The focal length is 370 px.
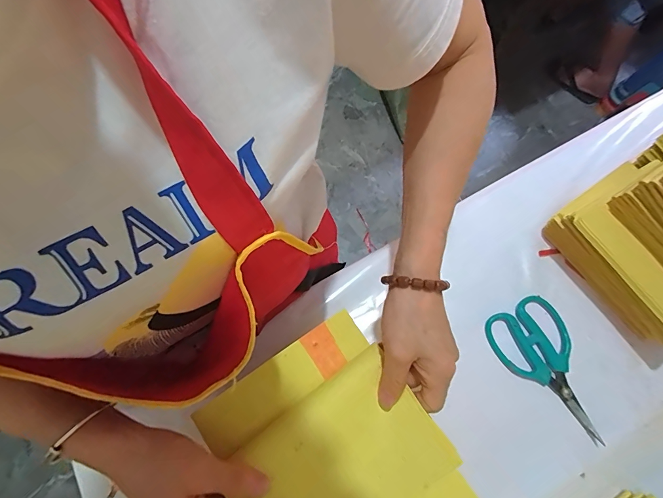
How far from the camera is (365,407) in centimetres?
29.9

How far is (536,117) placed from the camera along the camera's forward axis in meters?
1.59

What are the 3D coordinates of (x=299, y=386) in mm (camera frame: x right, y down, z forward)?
(-28, 120, 322)

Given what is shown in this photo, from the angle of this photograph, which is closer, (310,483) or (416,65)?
(416,65)

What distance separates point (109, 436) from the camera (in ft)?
0.85

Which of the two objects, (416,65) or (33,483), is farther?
(33,483)

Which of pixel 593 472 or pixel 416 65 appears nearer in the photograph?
pixel 416 65

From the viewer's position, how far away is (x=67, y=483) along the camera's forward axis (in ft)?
3.87

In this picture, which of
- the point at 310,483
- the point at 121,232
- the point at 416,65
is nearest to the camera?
the point at 121,232

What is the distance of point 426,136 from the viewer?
0.29 meters

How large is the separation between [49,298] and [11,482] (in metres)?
1.52

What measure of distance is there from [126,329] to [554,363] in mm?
412

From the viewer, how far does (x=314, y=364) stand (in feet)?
1.07

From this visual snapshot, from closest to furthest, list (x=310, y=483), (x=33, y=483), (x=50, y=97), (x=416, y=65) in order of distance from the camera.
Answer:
(x=50, y=97) < (x=416, y=65) < (x=310, y=483) < (x=33, y=483)

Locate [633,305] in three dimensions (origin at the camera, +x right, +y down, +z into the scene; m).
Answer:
(0.312, 0.058, 0.379)

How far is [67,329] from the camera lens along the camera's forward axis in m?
0.17

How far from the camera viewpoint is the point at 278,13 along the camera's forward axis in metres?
0.16

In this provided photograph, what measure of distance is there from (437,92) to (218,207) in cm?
20.3

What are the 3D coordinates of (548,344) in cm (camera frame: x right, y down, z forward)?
(23.7, 10.4, 40.2)

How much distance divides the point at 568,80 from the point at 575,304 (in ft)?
5.32

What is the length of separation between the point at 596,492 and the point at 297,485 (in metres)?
0.31

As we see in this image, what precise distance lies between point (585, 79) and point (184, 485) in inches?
77.39

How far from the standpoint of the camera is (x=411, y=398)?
30.0 cm
